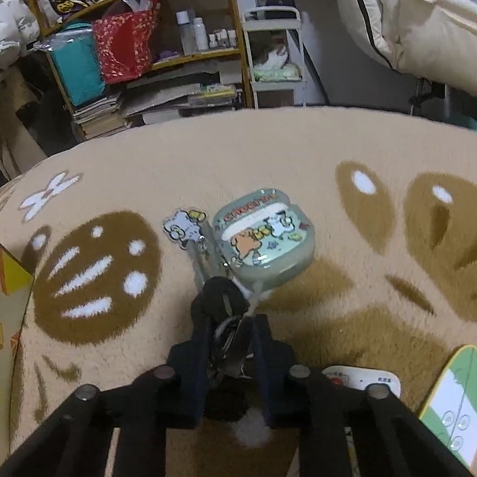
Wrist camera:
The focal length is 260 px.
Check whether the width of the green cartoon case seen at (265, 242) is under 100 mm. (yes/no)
Yes

